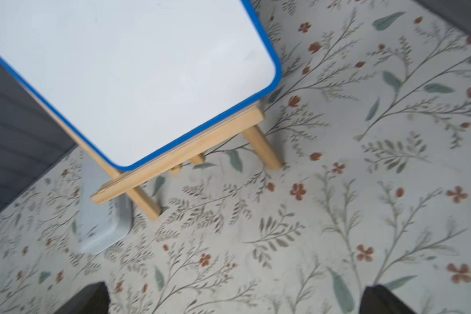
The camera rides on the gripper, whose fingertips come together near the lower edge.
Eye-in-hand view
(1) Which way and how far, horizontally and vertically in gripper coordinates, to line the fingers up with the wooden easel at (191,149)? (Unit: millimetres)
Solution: It's 47 millimetres to the left and 34 millimetres down in the gripper's frame.
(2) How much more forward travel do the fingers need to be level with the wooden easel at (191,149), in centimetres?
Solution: Estimated 17.4 centimetres.
